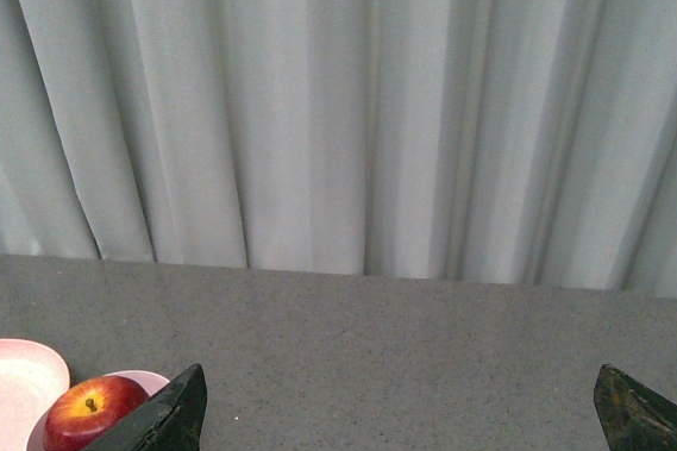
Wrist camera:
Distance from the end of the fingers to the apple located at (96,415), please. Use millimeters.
334 mm
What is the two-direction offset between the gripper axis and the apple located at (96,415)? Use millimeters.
201 mm to the left / 202 mm down
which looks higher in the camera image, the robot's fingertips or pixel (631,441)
the robot's fingertips
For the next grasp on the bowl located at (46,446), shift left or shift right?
left
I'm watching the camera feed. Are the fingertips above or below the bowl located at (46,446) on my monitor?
above
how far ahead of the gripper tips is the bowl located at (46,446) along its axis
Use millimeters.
161 mm
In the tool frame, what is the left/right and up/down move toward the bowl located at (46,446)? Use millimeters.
238 mm to the left / 221 mm down
